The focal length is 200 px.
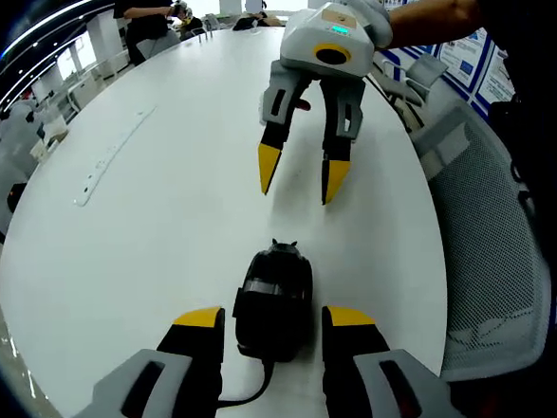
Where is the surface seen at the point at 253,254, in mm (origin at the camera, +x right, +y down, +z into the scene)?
(-27, 49, 212)

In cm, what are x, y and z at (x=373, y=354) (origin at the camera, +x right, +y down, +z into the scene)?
(3.5, 5.3, 5.2)

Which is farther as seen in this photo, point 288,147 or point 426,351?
point 288,147

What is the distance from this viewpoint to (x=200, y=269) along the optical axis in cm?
20.0

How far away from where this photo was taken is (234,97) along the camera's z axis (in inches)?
15.40

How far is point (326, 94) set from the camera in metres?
0.178

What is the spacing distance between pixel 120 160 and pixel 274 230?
33.2 centimetres

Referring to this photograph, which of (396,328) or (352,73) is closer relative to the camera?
(352,73)

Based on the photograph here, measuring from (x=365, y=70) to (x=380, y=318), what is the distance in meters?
0.243

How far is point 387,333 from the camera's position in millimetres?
167

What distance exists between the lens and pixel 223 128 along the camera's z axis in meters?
0.325

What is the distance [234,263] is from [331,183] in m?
0.131

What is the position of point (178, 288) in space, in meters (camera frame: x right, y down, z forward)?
(-0.109, 0.086, 0.187)

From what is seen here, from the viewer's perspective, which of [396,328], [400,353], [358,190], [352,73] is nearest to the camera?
[400,353]

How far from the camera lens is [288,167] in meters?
0.277

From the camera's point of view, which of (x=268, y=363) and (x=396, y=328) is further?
(x=396, y=328)

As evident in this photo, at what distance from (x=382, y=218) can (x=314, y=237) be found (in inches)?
3.93

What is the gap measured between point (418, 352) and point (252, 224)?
0.265 meters

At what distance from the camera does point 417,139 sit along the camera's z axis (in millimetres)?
326

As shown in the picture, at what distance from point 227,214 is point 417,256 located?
0.251 m

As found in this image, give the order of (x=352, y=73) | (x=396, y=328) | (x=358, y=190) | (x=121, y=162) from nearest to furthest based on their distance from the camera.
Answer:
1. (x=352, y=73)
2. (x=396, y=328)
3. (x=358, y=190)
4. (x=121, y=162)

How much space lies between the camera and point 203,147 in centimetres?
29.9

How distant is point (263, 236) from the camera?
22.3cm
